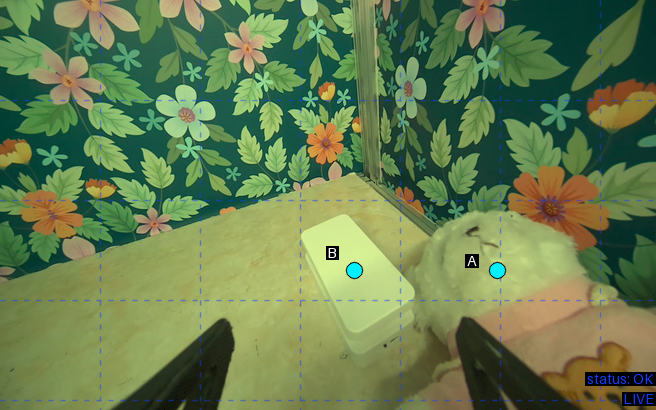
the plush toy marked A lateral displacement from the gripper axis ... right: 0.103 m
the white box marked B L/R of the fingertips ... right
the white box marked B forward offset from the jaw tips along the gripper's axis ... 0.116 m
